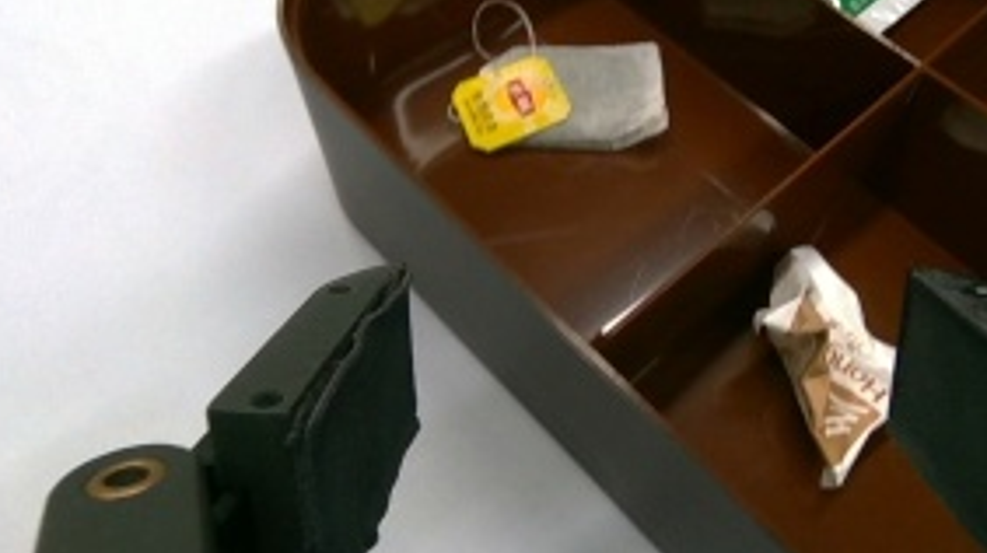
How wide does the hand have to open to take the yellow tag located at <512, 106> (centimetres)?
3.2 centimetres
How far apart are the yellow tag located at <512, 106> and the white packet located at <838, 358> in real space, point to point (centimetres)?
12.0 centimetres
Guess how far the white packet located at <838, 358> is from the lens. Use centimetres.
19.4 centimetres
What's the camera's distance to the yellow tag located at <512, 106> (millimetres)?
234 millimetres
